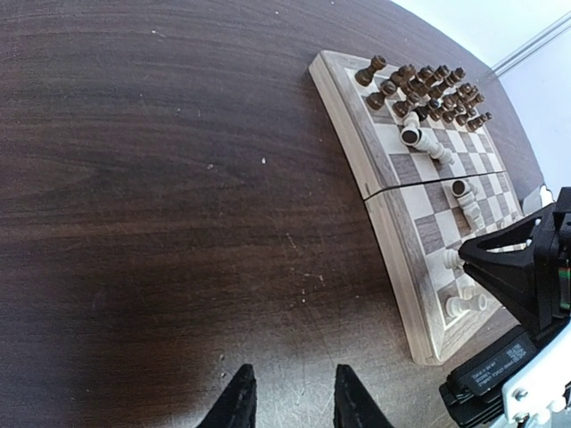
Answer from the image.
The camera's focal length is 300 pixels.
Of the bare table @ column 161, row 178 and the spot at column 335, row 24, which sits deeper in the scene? The more distant is the spot at column 335, row 24.
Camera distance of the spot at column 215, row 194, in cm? About 18.5 centimetres.
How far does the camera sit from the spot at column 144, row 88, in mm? About 184 millimetres.
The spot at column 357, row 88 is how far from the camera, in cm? I'd say 24.7 centimetres.
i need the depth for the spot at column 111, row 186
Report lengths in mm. Somewhere near 156 millimetres.
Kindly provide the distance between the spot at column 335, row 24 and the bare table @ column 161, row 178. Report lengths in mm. Best guess: 298 millimetres.
